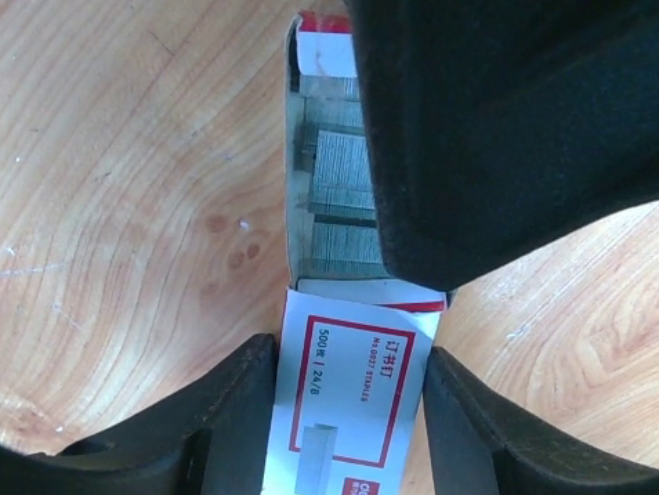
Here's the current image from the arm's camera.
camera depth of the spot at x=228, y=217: 138 millimeters
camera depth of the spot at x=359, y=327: 131 millimeters
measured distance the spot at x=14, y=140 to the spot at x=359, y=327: 95 millimeters
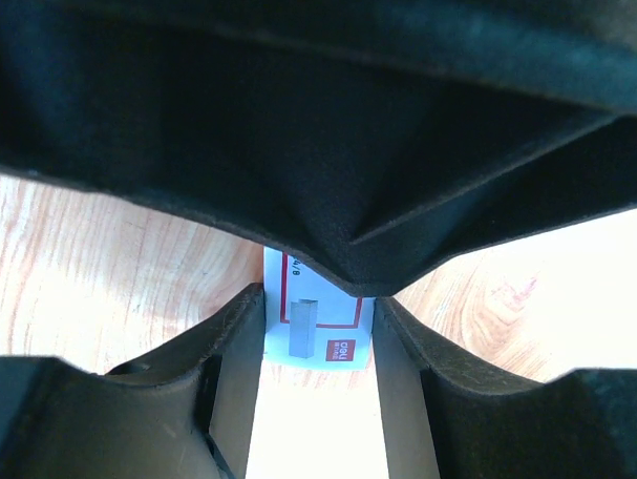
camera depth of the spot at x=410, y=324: 104 millimeters
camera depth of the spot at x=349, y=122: 49 millimeters
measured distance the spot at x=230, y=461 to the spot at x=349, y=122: 80 millimeters
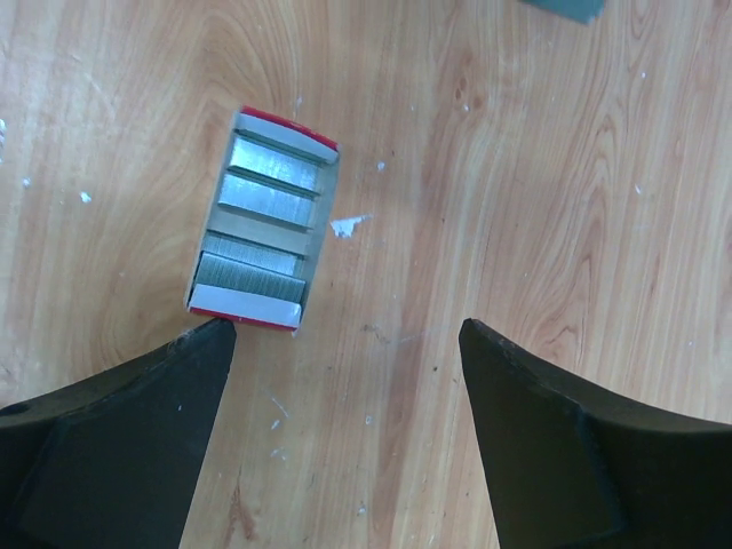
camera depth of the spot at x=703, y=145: 289 millimeters
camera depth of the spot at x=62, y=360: 132 millimeters
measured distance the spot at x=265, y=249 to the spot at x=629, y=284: 223 millimeters
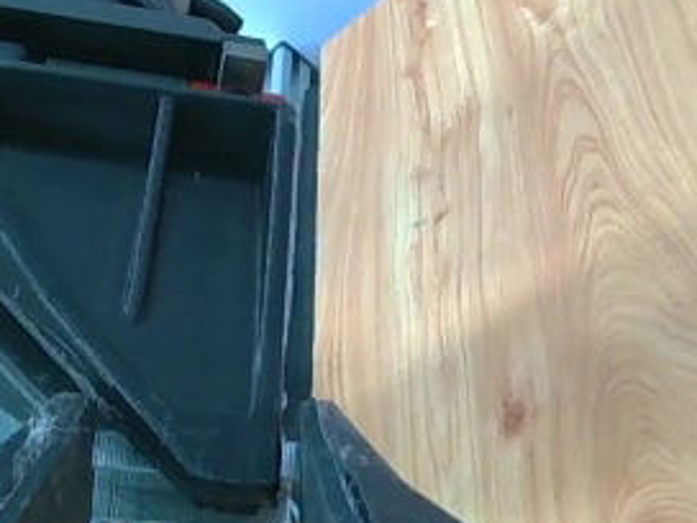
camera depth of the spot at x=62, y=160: 177 millimeters
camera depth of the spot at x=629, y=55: 469 millimeters
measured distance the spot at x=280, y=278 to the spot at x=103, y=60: 61 millimeters
